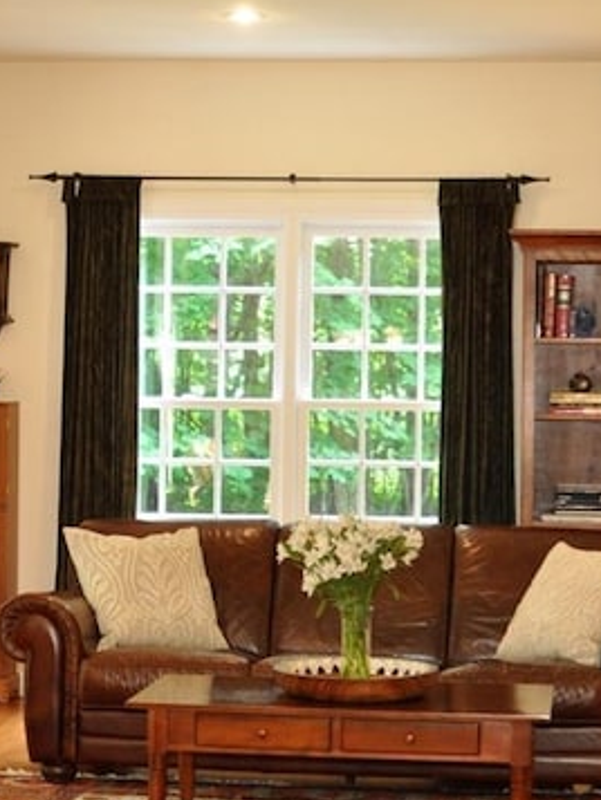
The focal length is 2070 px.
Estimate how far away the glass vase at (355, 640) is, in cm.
630.1
